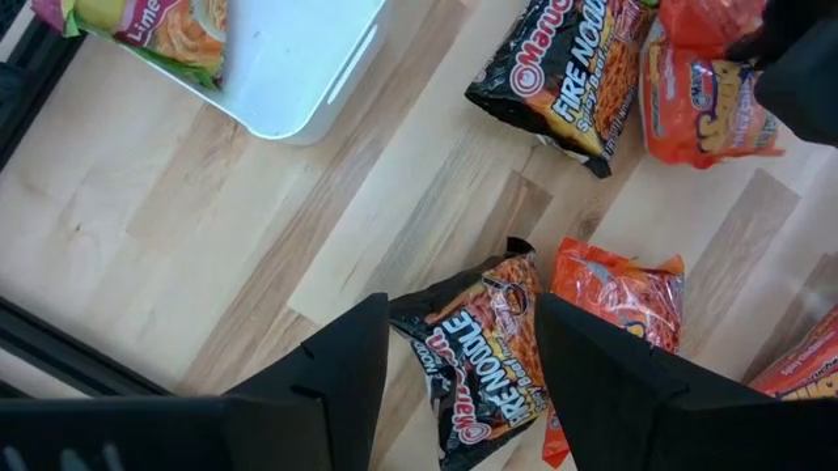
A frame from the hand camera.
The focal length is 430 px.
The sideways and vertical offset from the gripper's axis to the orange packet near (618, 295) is 12.4 cm right and 8.0 cm down.
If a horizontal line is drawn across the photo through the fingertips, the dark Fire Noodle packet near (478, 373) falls below it.
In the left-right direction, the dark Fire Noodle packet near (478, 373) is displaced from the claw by 2.7 cm right.
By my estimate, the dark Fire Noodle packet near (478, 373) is 28.4 cm from the camera.
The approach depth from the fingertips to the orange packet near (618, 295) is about 16.5 cm.
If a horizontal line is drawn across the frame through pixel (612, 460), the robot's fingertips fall above it.
